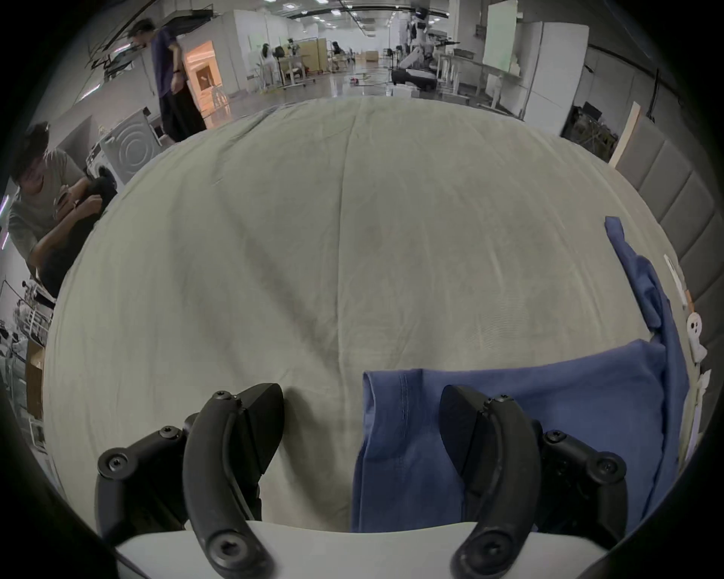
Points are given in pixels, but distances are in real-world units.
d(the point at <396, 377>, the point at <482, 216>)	176 millimeters
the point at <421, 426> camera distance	108 millimeters
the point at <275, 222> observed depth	188 millimeters
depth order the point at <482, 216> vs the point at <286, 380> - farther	The point at <482, 216>
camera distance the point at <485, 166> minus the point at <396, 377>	122 millimeters
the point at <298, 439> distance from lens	106 millimeters
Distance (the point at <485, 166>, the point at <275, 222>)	286 millimeters
